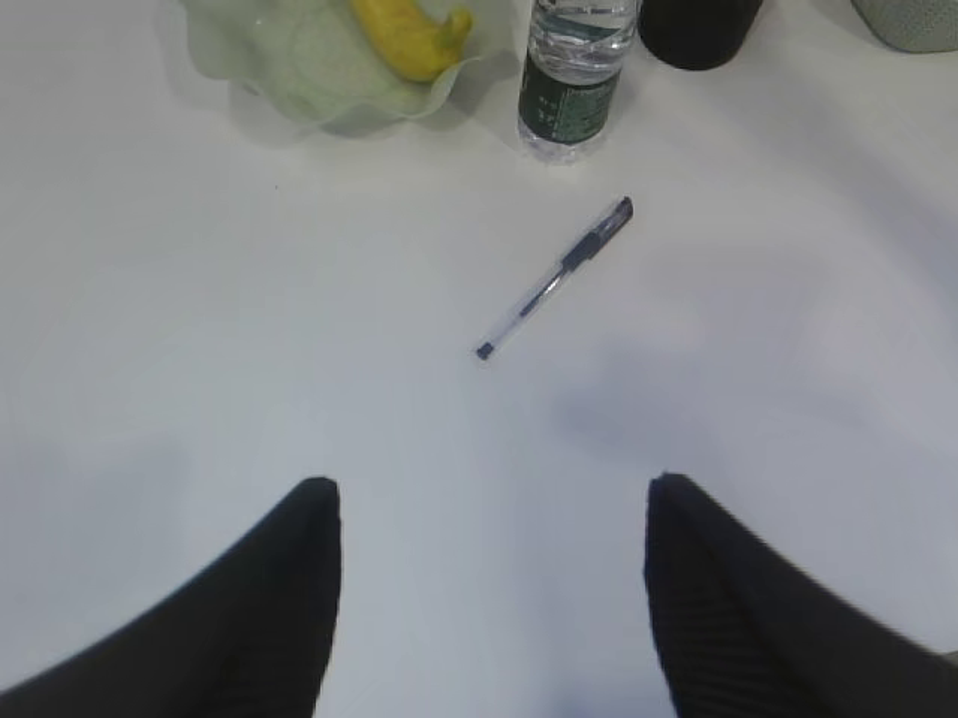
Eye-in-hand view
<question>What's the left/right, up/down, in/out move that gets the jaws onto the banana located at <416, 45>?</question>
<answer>left by 0.046 m, then up by 0.076 m, then forward by 0.413 m</answer>
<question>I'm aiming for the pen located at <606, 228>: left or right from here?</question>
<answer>right</answer>
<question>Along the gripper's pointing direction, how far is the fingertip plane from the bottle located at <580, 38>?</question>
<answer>0.338 m</answer>
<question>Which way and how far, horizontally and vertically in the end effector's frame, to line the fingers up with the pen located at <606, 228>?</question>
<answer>right by 0.079 m, then down by 0.035 m</answer>
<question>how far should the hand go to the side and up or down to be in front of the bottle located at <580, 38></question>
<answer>right by 0.051 m, then up by 0.079 m</answer>
